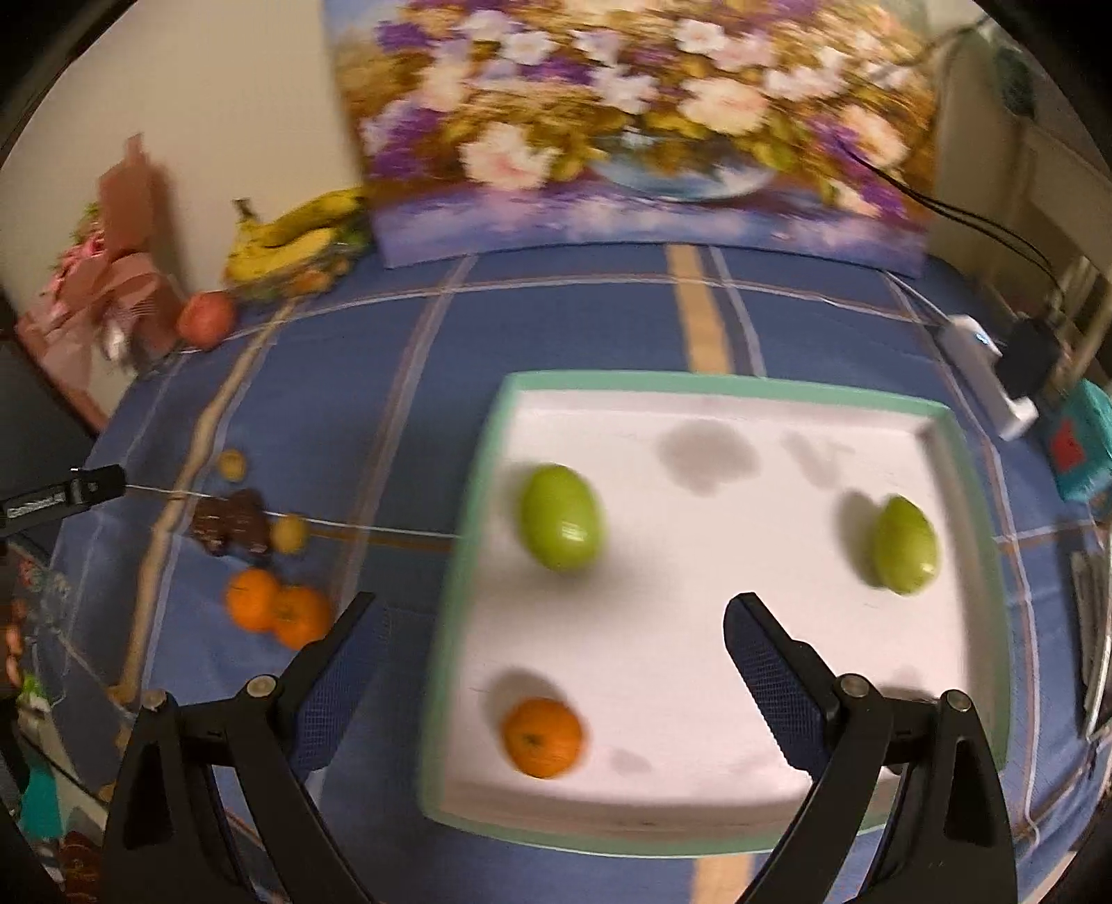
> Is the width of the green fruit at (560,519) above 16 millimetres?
yes
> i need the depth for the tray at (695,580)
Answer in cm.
19.4 centimetres
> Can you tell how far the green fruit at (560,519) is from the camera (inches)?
7.2 inches
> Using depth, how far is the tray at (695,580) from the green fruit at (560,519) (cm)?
7.4 centimetres
